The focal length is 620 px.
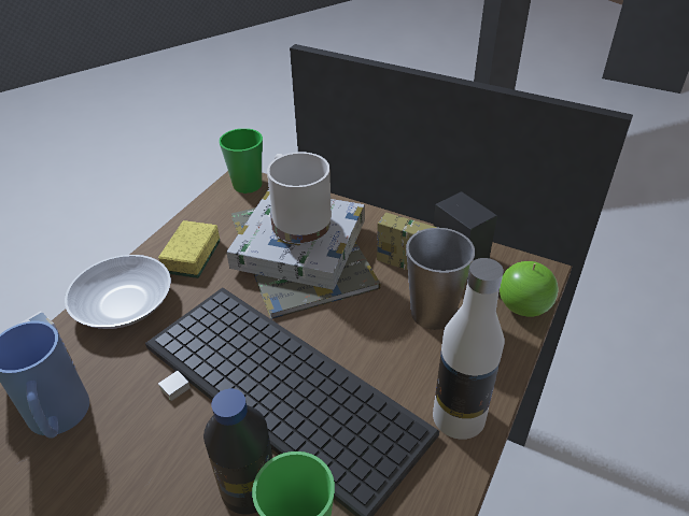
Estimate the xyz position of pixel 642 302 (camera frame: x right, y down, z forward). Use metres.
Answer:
(0.931, 0.140, 1.939)

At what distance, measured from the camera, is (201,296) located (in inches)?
33.98

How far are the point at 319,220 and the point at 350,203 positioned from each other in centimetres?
12.6

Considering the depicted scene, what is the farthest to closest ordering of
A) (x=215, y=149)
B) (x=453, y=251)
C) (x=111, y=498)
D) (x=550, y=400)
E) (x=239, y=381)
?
(x=215, y=149)
(x=550, y=400)
(x=453, y=251)
(x=239, y=381)
(x=111, y=498)

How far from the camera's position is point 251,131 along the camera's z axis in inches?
40.33

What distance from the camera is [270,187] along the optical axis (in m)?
0.81

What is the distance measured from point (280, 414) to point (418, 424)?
6.07 inches

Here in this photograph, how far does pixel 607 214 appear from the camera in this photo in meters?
2.27

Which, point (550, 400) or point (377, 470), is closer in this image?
point (377, 470)

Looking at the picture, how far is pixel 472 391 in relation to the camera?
0.63 m

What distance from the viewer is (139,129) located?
2.79 metres

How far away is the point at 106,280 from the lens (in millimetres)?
874

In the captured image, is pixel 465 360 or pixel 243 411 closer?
pixel 243 411

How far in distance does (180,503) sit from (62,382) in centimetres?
18.3

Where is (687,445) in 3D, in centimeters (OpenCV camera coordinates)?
(86.7, 47.5, 156.7)

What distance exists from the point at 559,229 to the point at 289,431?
2.242 feet

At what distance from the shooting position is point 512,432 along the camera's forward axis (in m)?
1.56
